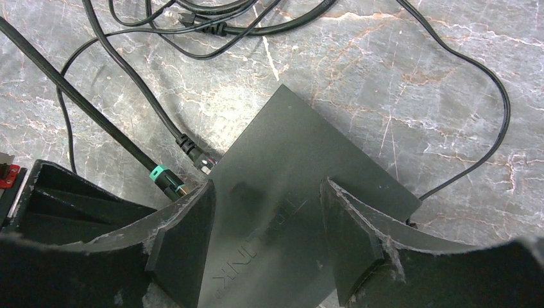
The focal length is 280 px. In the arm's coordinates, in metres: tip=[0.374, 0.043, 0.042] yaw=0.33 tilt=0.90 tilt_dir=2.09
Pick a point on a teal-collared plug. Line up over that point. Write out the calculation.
Teal-collared plug: at (172, 186)
Where the gripper would land: (272, 184)
Error right in the image ≈ -0.070 m
Error up in the image ≈ -0.004 m
Image right, in the arm's axes = (cos(yaw), sin(yaw)) = (cos(0.33), sin(0.33)) = (0.946, 0.324)
Image up, in the arm's axes = (-sin(yaw), cos(yaw)) = (-0.324, 0.946)
Move = error right * image right + error up * image up = -0.070 * (0.946, 0.324) + (-0.004) * (-0.324, 0.946) = (-0.065, -0.026) m
Goal = tip + move = (0.374, 0.043) + (-0.065, -0.026) = (0.309, 0.017) m
Length of the move = sqrt((-0.065)^2 + (-0.026)^2) = 0.070 m
Lined up to begin with (within 0.02 m)? 0.070 >= 0.02, so no
